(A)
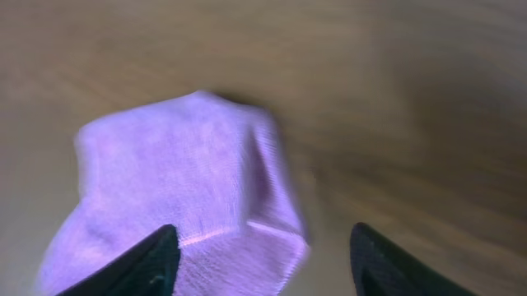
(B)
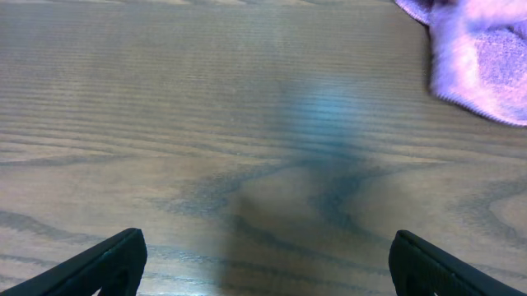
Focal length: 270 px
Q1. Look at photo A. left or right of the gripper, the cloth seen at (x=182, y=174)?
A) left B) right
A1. A) left

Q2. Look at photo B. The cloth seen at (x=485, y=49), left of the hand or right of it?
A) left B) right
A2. B) right

